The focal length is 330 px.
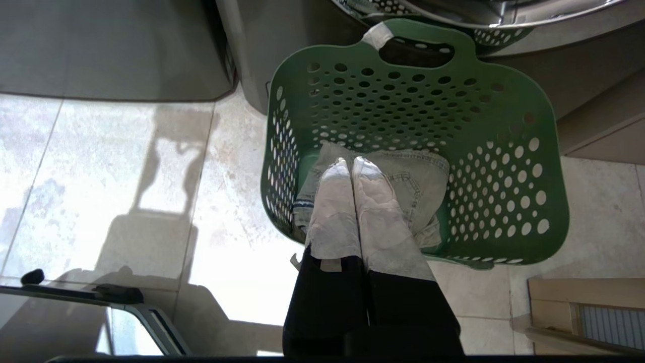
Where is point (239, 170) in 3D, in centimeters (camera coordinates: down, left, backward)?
(-2.4, 17.3, -69.1)

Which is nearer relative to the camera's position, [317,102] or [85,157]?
[317,102]

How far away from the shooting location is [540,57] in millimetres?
448

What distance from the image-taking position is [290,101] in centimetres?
48.5

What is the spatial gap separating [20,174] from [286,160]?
1.874 feet

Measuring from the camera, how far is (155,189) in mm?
669

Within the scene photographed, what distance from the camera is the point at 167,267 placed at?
2.063ft

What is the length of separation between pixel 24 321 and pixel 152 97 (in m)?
0.459

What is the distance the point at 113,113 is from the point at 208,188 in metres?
0.277

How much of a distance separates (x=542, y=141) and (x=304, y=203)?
1.272 feet

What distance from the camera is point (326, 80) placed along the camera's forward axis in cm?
49.1

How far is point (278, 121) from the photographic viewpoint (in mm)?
451

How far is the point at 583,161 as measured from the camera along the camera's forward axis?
0.754 meters

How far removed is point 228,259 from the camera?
0.638 meters

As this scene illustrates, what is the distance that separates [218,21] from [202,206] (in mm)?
348

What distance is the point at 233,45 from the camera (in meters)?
0.530

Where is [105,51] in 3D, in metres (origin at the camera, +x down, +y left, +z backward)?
(-0.223, 0.369, -0.553)

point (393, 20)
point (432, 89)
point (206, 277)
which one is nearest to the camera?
point (393, 20)

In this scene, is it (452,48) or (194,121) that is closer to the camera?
(452,48)

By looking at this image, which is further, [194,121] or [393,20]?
[194,121]

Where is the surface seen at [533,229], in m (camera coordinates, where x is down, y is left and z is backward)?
(0.065, -0.291, -0.443)

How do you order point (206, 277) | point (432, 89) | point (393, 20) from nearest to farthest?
point (393, 20) → point (432, 89) → point (206, 277)

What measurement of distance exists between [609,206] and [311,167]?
0.682 meters
